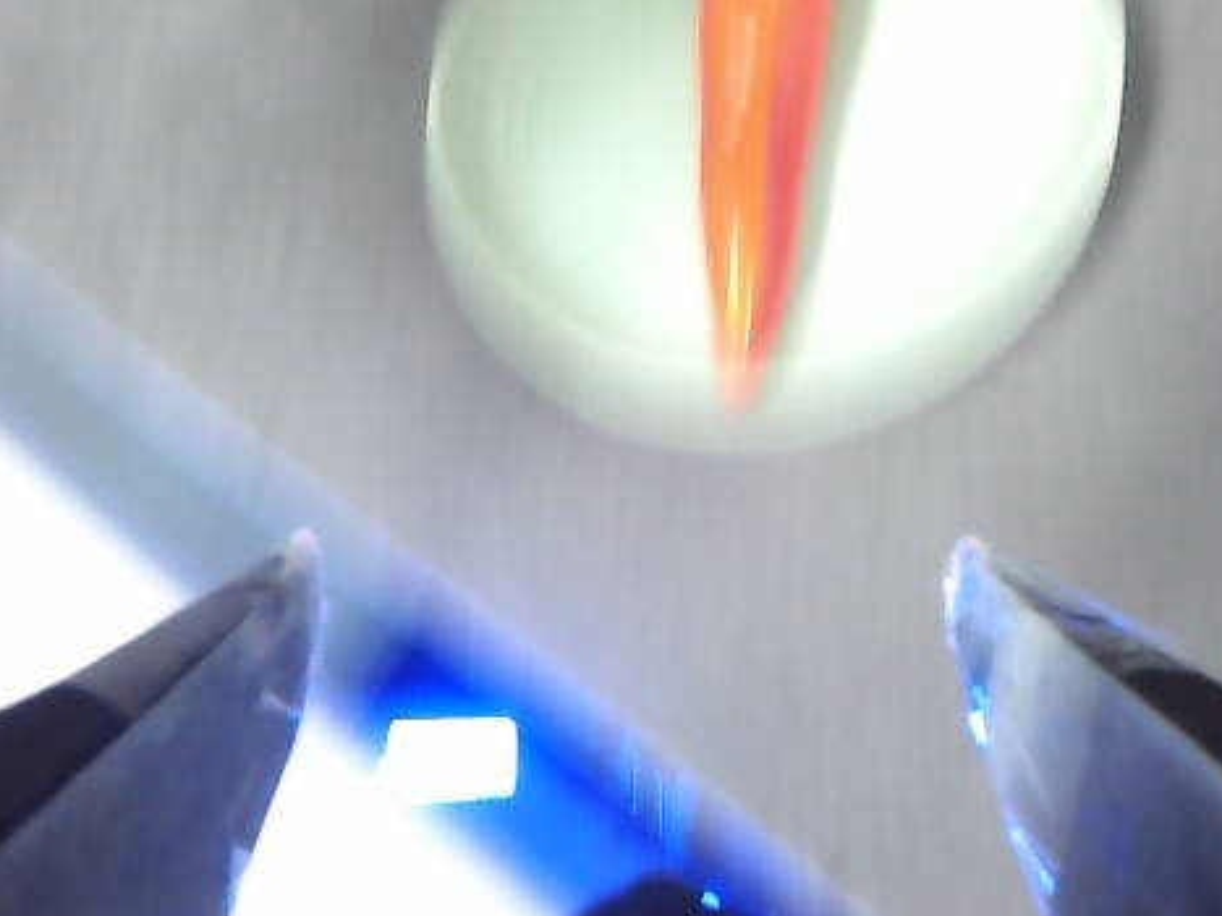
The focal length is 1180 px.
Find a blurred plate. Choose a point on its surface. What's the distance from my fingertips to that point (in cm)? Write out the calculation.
Where the fingertips would meet: pixel (639, 574), depth ≈ 13.4 cm
Blurred plate: pixel (935, 194), depth ≈ 33.6 cm
Forward = object depth − fingertip depth = 33.6 − 13.4 = 20.2 cm
Right of the fingertips ≈ 8.4 cm
Down from the fingertips ≈ -6.9 cm
Total distance = √(forward² + right² + down²) = √(20.2² + 8.4² + (-6.9)²) = 22.9 cm
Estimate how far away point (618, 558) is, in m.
0.343
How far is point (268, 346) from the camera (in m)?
0.388
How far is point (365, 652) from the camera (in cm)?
35.5
